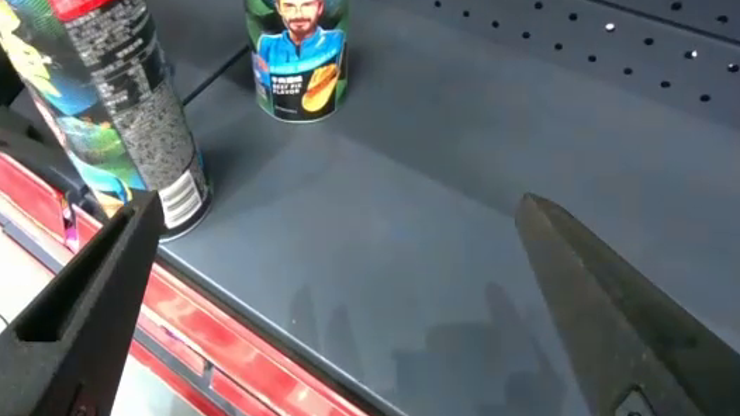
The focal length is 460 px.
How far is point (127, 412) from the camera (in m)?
1.110
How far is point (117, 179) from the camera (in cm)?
22.0
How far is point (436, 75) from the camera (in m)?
0.343
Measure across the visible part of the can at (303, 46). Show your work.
Actual size ≈ 5.8 cm
Endpoints: (251, 46), (346, 46)
Apparent size = 346 - 251 = 95 px
